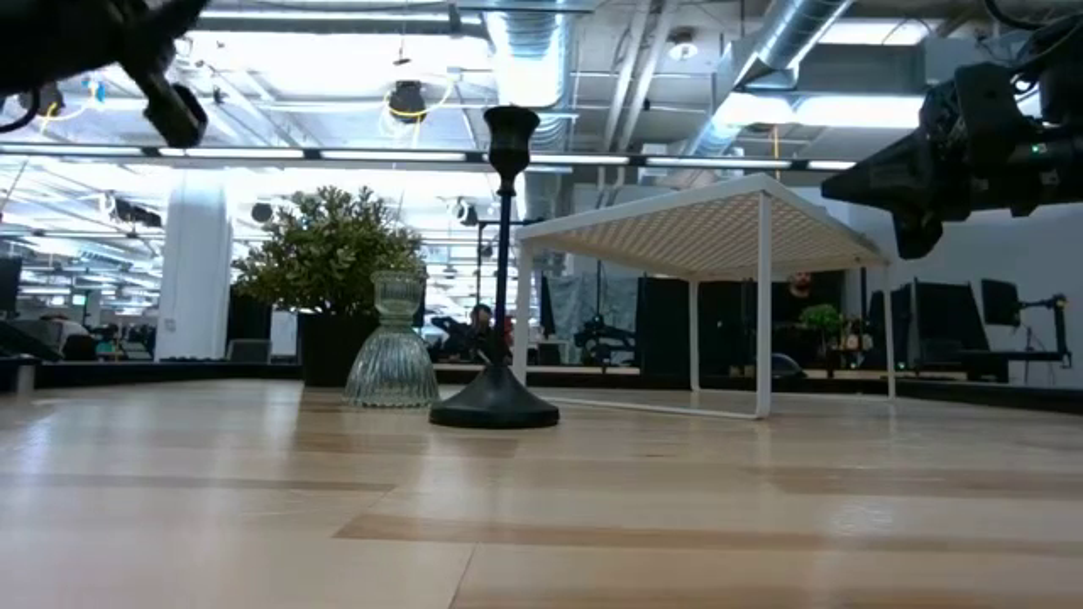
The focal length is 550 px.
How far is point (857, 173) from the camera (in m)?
0.445
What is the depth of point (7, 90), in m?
0.361
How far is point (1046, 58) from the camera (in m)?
0.414
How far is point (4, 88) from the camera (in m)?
0.359
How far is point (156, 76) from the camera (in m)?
0.394
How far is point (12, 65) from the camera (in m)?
0.346
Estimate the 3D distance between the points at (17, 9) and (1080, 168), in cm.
70.0
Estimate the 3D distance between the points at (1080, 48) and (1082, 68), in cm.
1.5
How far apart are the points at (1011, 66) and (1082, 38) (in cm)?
4.6
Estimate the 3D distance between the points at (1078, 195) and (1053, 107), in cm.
7.5
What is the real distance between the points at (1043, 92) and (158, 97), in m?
0.661
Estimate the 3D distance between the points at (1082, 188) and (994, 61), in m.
0.110
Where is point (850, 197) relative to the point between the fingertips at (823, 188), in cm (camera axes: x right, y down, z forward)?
1.5, 1.0, -1.4
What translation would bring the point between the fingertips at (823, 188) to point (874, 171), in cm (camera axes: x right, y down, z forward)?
2.9, -0.9, -2.3
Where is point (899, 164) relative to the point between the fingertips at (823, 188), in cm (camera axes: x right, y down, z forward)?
4.6, -1.3, -2.8
